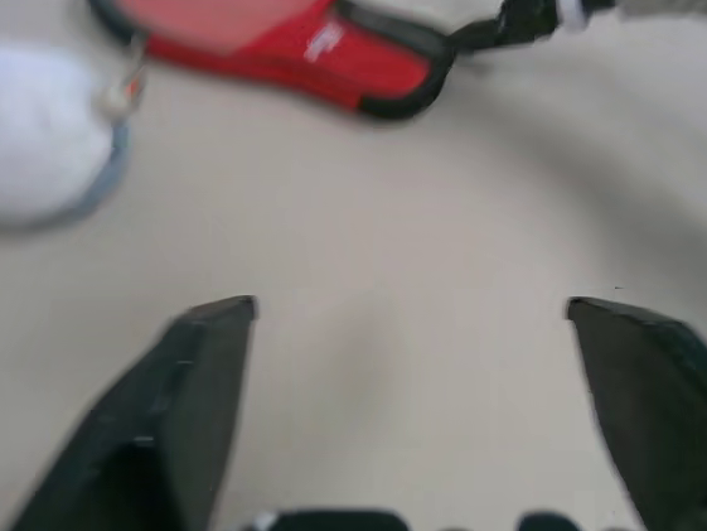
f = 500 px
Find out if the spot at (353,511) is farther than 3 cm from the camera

Yep.

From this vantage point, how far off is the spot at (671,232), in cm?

~29.2 cm.

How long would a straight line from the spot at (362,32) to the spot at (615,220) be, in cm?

~20.5 cm.

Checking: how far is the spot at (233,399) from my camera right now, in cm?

~8.9 cm.

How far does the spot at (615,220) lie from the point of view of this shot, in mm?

~292 mm.

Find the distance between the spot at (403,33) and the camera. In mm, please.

~343 mm.

